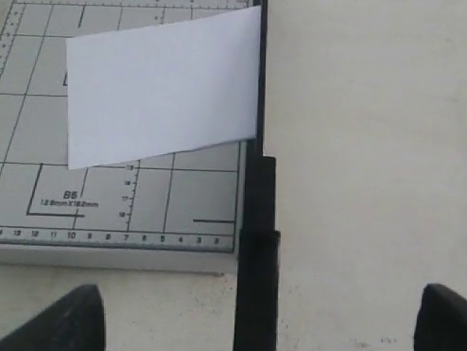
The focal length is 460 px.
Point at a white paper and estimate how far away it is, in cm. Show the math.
Location: (169, 88)
Endpoints: (68, 105), (257, 72)
Size in pixels = √((257 - 68)² + (105 - 72)²) = 192 px
True size ≈ 12.3 cm
Distance = focal length · true size / size in pixels = 460 · 12.3 / 192 = 29.5 cm
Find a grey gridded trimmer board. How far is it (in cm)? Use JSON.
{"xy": [164, 212], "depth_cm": 26.4}
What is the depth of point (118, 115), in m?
0.295
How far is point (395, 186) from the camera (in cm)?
31.2
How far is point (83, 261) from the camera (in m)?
0.272
